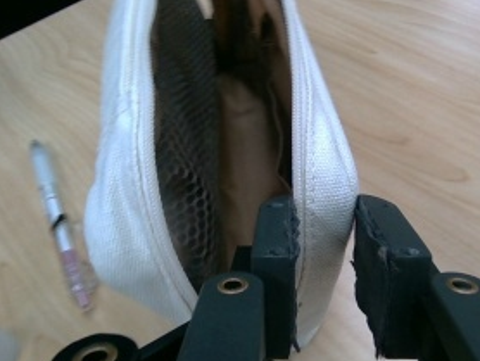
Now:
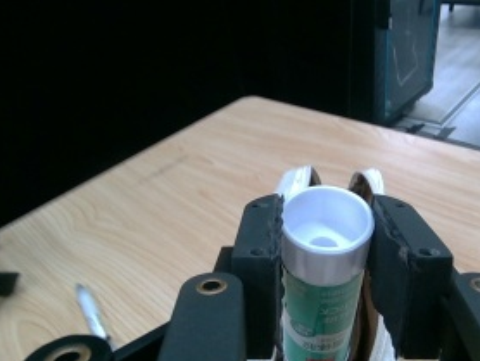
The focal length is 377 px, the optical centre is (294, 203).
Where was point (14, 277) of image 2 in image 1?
out of view
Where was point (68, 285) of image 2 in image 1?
[24, 141]
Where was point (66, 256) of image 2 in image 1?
[27, 103]
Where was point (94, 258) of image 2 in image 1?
[61, 108]
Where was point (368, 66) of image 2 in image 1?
out of view
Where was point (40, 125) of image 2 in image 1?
out of view
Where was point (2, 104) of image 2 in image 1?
out of view
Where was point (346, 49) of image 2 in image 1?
out of view
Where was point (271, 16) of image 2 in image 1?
out of view
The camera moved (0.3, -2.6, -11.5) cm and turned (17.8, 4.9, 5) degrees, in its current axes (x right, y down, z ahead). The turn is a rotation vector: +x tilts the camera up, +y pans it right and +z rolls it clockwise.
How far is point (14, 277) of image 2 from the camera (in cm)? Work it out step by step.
In image 1: out of view, so can't triangulate
Depth by eye ≈ 36.2 cm
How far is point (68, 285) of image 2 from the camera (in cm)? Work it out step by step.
In image 1: (24, 141)
Lens distortion: small
Corrected for the turn = (24, 141) rotated by (-17.8, -4.9, -5) degrees = (-30, 286)
Shift in x = -30 − 68 = -98 px
Pixels from centre = -30 − 294 = -324 px
Depth = (focal length × move right − pixels from centre × move ahead) ÷ shift = (377 × 0.3 − (-324) × (-11.5)) ÷ (-98) = (113.1 − 3726) ÷ (-98) = -3612.9 ÷ (-98) = 36.9 cm
